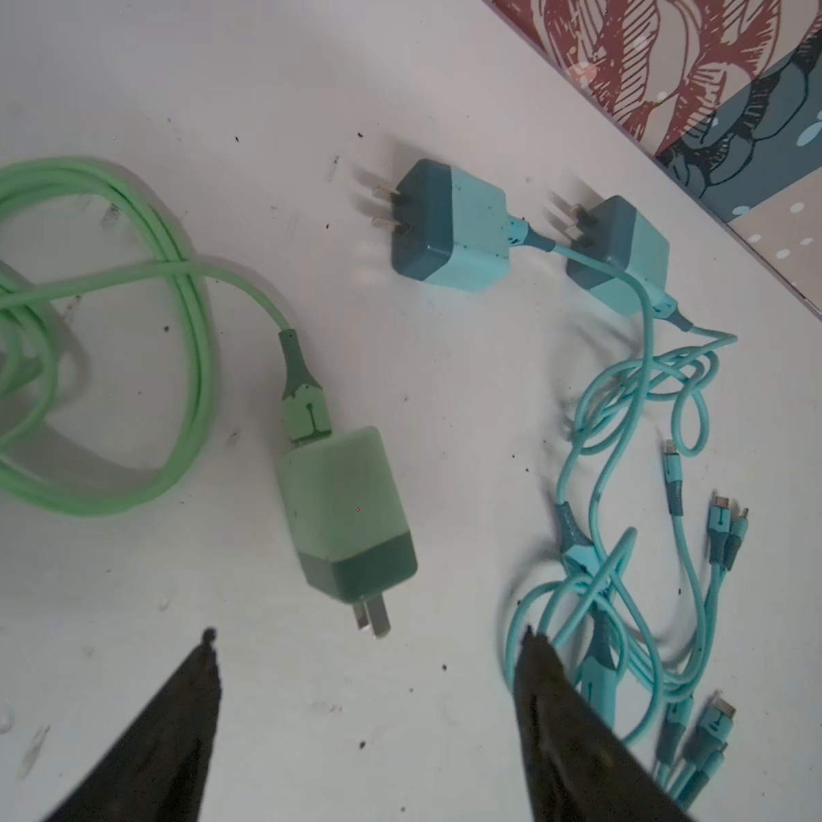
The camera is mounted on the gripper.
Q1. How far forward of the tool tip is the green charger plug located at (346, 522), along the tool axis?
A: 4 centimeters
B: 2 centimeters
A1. A

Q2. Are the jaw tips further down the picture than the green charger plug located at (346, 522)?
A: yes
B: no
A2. A

